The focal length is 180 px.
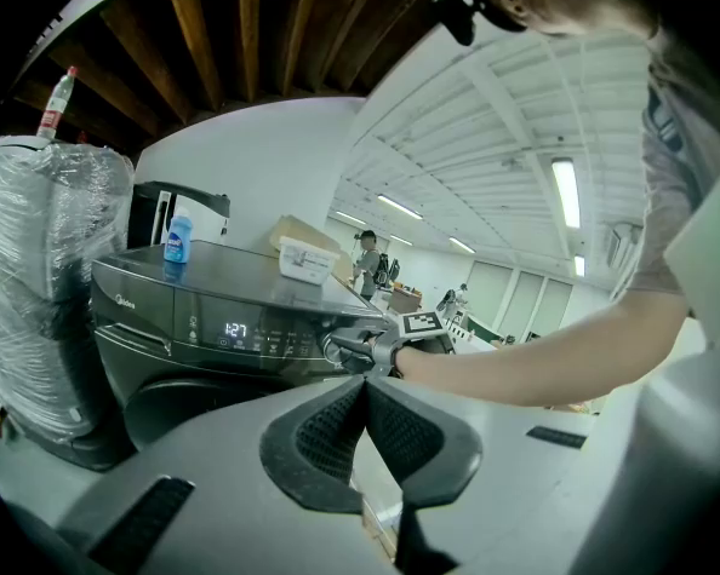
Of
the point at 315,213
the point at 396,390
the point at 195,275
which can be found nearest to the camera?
the point at 396,390

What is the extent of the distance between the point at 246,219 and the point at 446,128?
2186mm

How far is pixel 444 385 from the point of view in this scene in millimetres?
179

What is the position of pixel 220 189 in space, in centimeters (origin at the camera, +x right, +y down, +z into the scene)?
(-111.0, -78.4, 114.2)

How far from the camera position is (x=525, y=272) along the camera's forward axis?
4194 mm

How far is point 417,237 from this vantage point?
5.403m

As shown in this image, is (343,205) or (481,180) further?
(343,205)

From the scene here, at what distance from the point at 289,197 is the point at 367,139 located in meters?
1.517

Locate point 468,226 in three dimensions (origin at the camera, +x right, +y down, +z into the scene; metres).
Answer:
(2.514, -1.413, 3.779)

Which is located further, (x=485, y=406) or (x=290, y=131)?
(x=290, y=131)

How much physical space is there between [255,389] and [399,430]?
30.3 cm

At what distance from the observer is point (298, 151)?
4.418 feet

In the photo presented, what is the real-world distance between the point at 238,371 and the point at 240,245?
1455 mm

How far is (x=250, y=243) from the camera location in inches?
55.65

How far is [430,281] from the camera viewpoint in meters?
5.668

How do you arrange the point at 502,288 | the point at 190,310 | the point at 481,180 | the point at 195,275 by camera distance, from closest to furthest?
the point at 190,310 < the point at 195,275 < the point at 481,180 < the point at 502,288

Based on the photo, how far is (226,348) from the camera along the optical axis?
0.248 m

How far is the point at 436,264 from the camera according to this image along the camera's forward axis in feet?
18.403

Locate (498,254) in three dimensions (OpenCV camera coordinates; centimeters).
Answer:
(386.4, -92.1, 435.4)

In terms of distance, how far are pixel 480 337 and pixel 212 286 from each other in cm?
547.7

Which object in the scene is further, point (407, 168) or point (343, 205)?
point (343, 205)

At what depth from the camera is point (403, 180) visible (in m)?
3.034

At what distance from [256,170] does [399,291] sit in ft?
14.729
